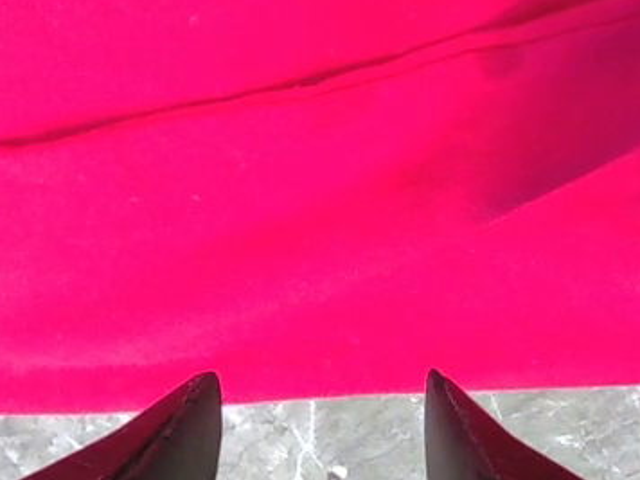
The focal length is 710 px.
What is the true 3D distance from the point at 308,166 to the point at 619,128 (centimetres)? 7.6 centimetres
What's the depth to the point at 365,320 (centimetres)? Approximately 21.7 centimetres.
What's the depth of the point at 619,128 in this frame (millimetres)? About 162 millimetres.
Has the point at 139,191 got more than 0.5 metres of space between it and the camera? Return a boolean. False
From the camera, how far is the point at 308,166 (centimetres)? The point at 308,166 sits about 18.8 centimetres away.
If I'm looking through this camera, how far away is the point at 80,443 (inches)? It's 12.1 inches away.
